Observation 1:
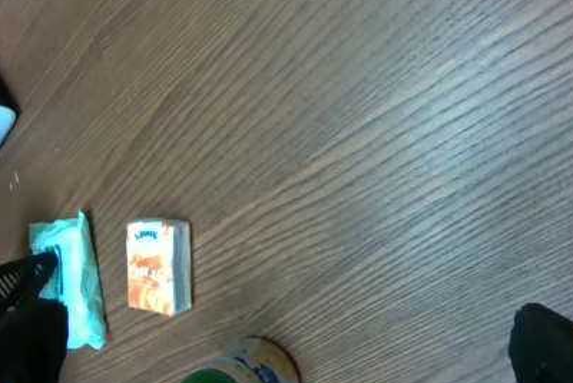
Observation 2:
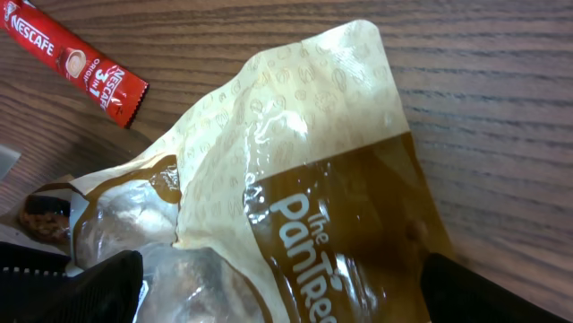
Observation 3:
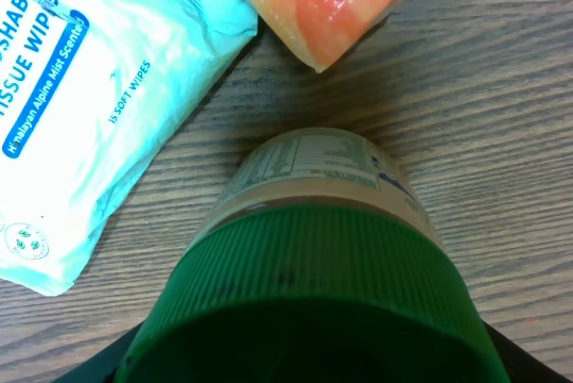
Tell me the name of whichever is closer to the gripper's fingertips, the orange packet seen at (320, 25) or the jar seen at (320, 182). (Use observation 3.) The jar
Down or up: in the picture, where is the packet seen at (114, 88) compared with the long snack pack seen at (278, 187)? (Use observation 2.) Up
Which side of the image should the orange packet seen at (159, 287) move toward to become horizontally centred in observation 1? Right
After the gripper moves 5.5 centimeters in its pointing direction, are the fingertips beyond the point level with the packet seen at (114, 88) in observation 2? No
